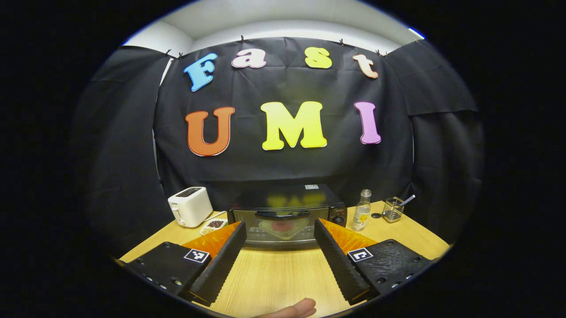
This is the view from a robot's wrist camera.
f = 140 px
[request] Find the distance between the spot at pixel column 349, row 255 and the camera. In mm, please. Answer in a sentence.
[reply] In camera coordinates, the spot at pixel column 349, row 255 has a depth of 63 mm.
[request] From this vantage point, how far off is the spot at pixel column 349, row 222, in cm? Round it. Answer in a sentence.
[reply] The camera is separated from the spot at pixel column 349, row 222 by 49 cm.
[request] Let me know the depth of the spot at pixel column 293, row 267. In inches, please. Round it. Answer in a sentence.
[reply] The spot at pixel column 293, row 267 is at a depth of 12 in.
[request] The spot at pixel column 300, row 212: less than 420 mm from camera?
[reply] yes
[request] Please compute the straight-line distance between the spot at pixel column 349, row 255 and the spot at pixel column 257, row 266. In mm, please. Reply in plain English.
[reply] Straight-line distance, the spot at pixel column 349, row 255 to the spot at pixel column 257, row 266: 384 mm.
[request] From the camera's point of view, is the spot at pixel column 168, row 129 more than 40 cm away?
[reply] yes
